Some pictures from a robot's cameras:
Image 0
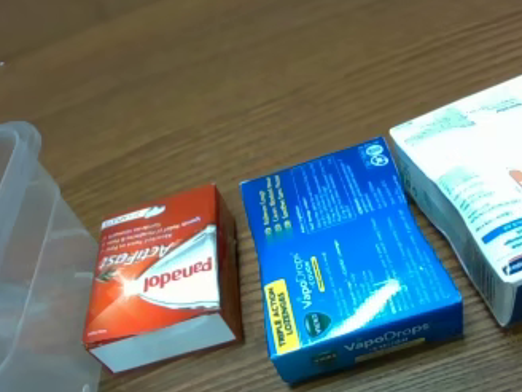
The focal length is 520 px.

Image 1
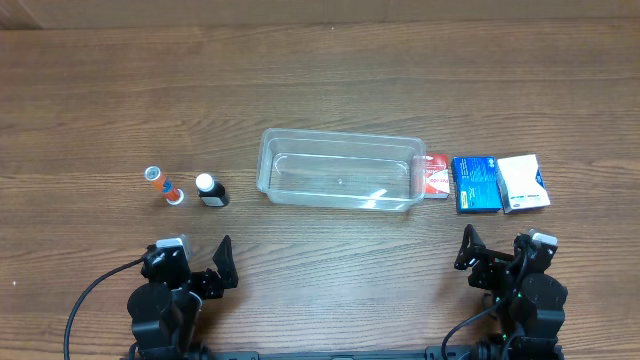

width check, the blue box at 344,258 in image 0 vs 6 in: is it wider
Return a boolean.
False
